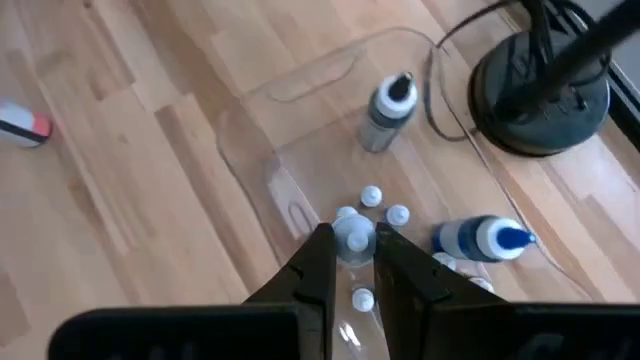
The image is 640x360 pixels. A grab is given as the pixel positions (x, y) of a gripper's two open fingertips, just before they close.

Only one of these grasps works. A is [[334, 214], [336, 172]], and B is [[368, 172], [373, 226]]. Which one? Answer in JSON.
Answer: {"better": "B", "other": "misses"}

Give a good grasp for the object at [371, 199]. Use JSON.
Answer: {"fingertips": [[355, 183], [379, 215]]}

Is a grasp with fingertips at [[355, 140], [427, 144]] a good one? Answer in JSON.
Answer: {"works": false, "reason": "misses"}

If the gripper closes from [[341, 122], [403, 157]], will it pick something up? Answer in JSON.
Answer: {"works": false, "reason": "misses"}

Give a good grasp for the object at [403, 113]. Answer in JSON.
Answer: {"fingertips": [[361, 88], [423, 121]]}

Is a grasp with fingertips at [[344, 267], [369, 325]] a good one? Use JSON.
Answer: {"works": true}

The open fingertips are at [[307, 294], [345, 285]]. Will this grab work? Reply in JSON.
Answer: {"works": false, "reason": "finger_hits_object"}

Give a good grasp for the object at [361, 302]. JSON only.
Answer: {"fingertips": [[337, 300], [374, 290]]}

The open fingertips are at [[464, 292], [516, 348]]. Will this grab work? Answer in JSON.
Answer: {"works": false, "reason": "misses"}

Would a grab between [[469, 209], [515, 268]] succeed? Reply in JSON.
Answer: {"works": true}

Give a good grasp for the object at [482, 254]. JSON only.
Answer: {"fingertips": [[464, 214], [511, 270]]}

